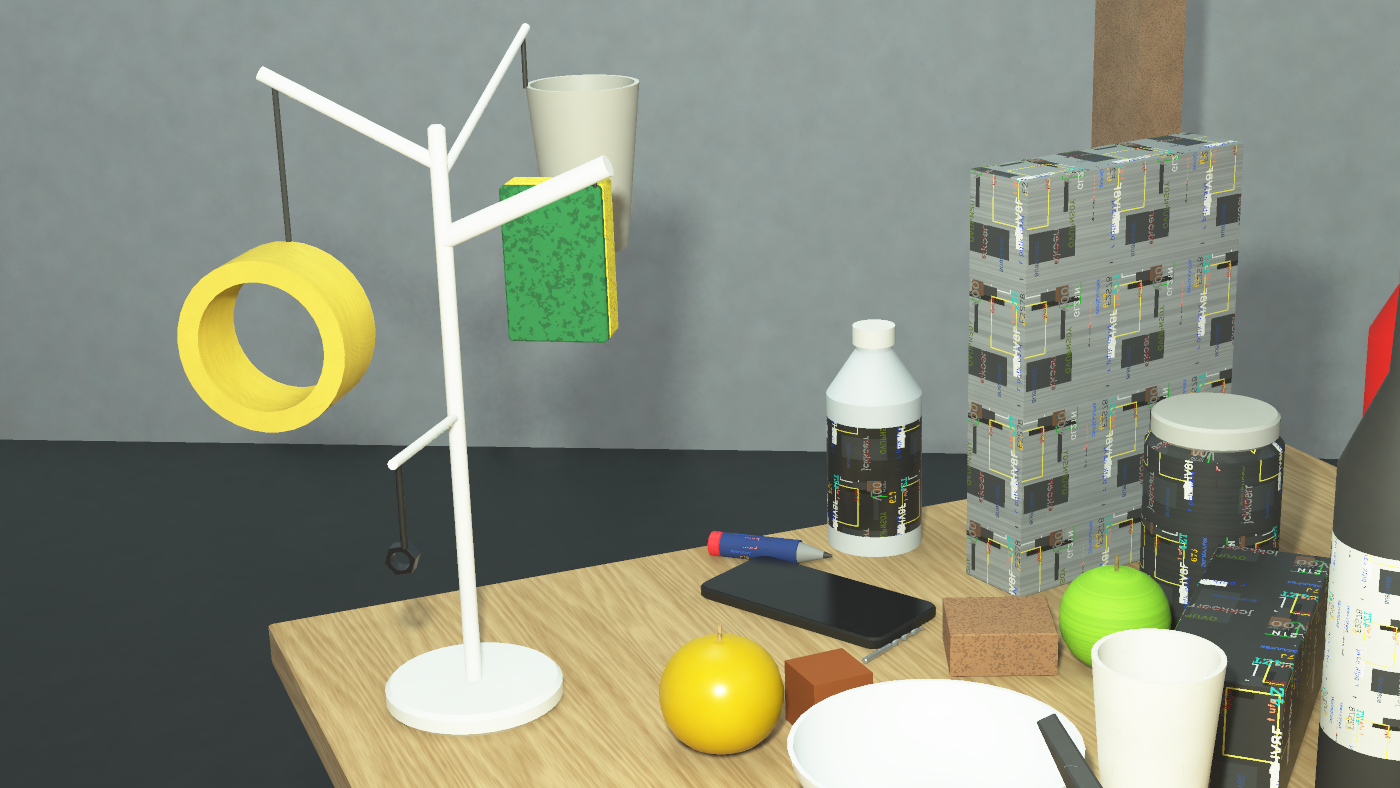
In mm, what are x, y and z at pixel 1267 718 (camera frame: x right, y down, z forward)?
(295, 169, 1051)

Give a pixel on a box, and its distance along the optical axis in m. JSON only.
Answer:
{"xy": [1089, 341], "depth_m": 1.332}

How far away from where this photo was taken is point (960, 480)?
151.78 inches

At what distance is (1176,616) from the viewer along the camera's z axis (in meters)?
1.277

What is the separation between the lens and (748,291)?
12.988ft

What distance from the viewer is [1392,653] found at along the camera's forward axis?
1027 millimetres

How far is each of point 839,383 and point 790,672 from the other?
0.297 m

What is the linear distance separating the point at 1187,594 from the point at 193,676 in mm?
2167

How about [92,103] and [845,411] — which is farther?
[92,103]

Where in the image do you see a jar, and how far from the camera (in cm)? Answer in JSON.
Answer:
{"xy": [1207, 486], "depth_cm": 124.3}

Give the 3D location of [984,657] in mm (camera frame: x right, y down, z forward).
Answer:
(174, 161, 1238)

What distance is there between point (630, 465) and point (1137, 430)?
265.3 centimetres

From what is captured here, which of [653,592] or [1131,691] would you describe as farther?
[653,592]

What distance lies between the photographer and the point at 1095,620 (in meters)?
1.214

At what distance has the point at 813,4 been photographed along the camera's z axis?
3775 millimetres

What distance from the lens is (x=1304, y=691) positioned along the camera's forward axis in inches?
44.58

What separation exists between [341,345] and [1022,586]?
1.633 feet

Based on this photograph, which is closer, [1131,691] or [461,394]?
[1131,691]

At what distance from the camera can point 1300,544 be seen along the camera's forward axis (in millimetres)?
1432
